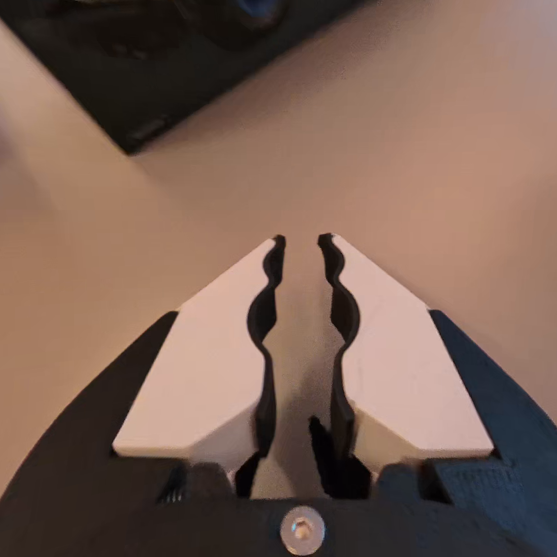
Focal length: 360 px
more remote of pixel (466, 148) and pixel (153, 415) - pixel (466, 148)
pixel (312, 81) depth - 0.22 m
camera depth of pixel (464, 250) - 0.18 m
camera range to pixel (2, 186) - 0.23 m
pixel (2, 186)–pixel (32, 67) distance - 0.09 m
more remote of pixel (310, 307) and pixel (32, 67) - pixel (32, 67)
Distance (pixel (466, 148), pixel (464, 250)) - 0.06 m
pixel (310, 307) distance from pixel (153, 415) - 0.12 m
